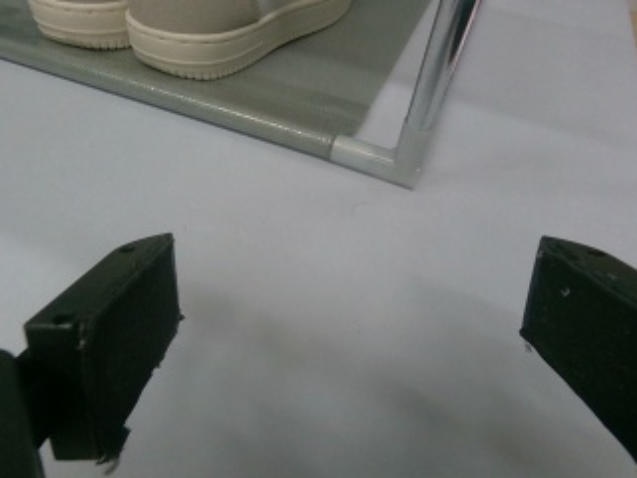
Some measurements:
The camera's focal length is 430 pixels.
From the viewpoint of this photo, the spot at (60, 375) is 0.062 meters away.
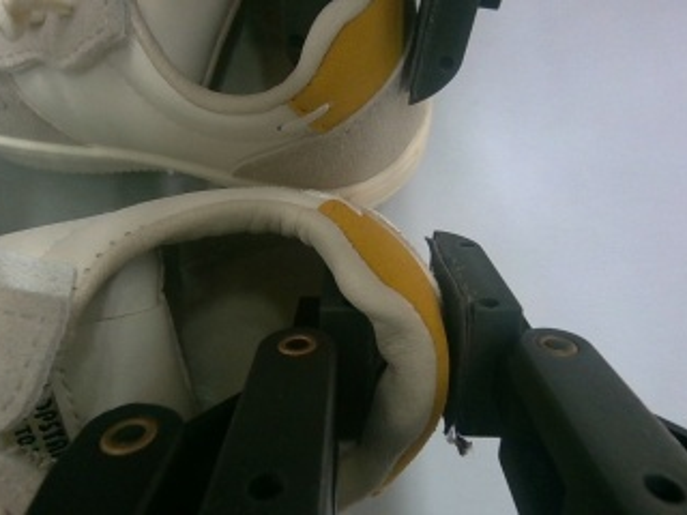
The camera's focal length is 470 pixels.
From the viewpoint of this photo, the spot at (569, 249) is 0.152 meters away.
